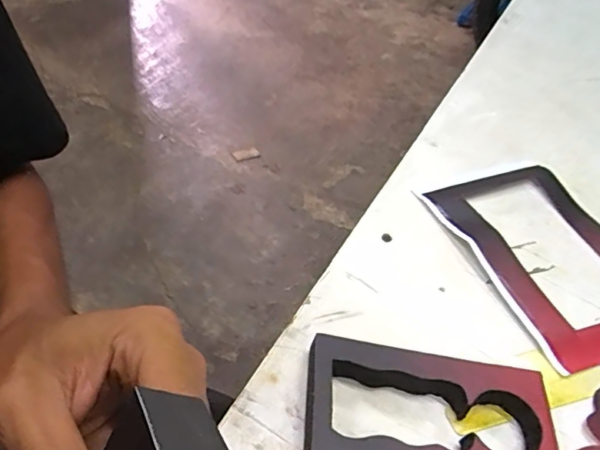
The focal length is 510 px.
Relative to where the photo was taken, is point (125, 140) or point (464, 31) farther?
point (464, 31)

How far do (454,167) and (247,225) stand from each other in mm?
942

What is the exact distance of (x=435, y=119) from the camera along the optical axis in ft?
1.878

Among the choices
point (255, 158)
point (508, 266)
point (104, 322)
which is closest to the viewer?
point (104, 322)

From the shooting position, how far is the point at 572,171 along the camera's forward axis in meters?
0.530

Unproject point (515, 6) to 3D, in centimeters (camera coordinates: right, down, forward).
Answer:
(31.8, -32.8, 83.9)

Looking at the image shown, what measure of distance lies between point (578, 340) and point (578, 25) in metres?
0.541

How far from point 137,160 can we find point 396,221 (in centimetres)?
130.1

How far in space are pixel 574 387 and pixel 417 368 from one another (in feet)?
0.389

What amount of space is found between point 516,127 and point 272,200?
98.1 centimetres

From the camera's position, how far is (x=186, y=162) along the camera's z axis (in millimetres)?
1600

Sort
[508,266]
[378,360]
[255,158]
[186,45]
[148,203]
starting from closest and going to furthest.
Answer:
[378,360]
[508,266]
[148,203]
[255,158]
[186,45]

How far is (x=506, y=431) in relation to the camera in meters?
0.340

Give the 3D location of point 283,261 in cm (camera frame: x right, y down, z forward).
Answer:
(-5.0, 9.7, 131.3)

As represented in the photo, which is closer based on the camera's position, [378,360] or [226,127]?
[378,360]

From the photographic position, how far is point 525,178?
20.47 inches

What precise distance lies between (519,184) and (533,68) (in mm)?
244

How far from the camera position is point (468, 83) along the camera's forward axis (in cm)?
62.0

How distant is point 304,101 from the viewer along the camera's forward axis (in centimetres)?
192.2

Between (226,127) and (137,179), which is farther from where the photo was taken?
(226,127)

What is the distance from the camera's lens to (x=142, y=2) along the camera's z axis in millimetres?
2560

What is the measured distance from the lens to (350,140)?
1.764 m

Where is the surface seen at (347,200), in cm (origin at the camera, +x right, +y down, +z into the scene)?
(12.8, -6.9, 152.9)
